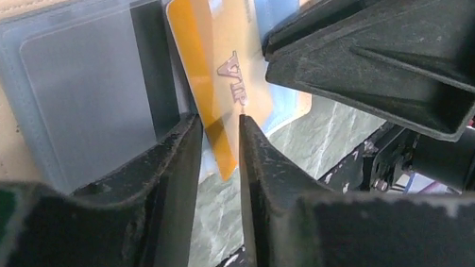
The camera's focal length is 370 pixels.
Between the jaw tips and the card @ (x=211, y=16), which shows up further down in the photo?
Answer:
The jaw tips are further down in the photo.
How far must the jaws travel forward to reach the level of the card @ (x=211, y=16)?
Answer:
Estimated 3.2 cm.
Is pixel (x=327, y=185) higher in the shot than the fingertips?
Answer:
No.
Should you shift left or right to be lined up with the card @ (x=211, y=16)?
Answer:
Confirmed: left.
